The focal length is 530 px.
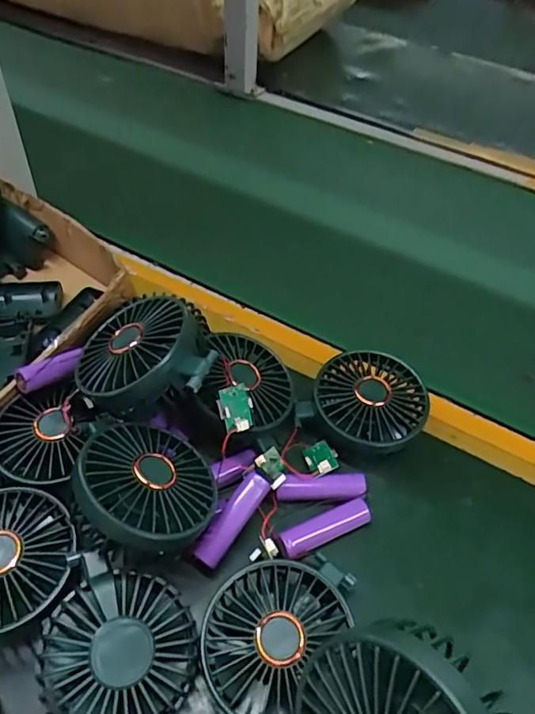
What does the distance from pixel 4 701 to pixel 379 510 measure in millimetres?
266

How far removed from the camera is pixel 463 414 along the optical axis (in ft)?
1.44

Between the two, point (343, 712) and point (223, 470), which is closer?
point (343, 712)

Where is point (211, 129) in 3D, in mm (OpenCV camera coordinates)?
(-105, -427, 989)

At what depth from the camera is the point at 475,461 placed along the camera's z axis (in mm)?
420

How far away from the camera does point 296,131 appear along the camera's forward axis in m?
0.85

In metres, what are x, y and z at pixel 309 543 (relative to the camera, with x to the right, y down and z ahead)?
(0.029, 0.128, 0.362)

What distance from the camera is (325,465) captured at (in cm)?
38.5

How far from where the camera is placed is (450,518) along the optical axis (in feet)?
1.28

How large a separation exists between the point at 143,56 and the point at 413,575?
957mm

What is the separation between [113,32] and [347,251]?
646mm

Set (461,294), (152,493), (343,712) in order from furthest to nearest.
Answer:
1. (461,294)
2. (152,493)
3. (343,712)

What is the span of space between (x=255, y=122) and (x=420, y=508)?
733mm

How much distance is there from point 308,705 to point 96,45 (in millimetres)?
1040

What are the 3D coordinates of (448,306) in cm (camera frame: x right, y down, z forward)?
(18.2, -5.1, 53.0)

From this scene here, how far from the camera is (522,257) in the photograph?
64.3 centimetres

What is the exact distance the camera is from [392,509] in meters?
0.39

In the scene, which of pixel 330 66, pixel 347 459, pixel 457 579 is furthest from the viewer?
pixel 330 66

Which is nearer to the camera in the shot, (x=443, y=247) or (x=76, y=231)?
(x=76, y=231)

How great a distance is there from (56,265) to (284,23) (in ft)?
1.78

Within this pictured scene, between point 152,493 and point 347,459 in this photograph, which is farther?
point 347,459

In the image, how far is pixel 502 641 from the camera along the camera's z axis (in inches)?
13.29

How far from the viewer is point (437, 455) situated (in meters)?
0.42
